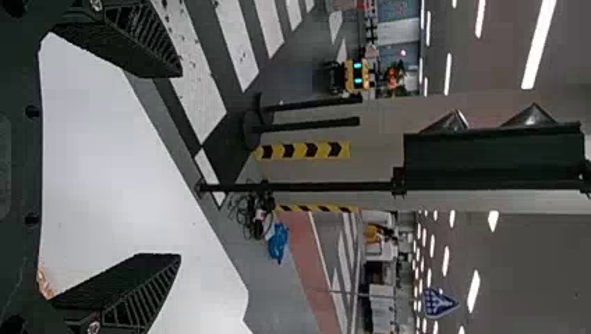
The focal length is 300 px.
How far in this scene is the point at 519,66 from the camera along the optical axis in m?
3.754

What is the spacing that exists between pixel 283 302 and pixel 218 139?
2009mm

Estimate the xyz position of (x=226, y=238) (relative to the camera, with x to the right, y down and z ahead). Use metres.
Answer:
(-0.484, 0.512, 2.114)

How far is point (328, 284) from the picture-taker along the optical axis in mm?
5127

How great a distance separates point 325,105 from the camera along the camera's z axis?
258.7 cm

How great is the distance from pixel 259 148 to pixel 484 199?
5.966 ft

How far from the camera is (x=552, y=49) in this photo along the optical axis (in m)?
2.989

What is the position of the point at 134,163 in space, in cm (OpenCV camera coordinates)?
(-23.6, -0.3, 44.0)

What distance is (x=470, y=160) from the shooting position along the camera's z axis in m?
1.402

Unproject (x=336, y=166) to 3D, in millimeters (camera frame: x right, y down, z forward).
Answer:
(335, 5, 2480)

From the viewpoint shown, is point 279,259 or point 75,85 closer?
point 75,85

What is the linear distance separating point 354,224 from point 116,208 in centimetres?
831.6

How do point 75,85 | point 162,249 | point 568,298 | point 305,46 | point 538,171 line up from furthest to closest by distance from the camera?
point 305,46 → point 568,298 → point 538,171 → point 162,249 → point 75,85

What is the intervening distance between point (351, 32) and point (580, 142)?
9.145m

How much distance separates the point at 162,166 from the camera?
1.626 feet

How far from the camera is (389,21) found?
42.843ft

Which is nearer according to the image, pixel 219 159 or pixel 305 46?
pixel 219 159

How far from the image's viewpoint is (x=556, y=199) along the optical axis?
2170mm

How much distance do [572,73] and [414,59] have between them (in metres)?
11.875

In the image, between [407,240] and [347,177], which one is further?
[407,240]

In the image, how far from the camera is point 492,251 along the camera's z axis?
5.248 m

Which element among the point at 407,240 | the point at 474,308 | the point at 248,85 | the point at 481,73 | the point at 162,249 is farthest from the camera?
the point at 407,240

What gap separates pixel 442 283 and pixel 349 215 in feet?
13.842
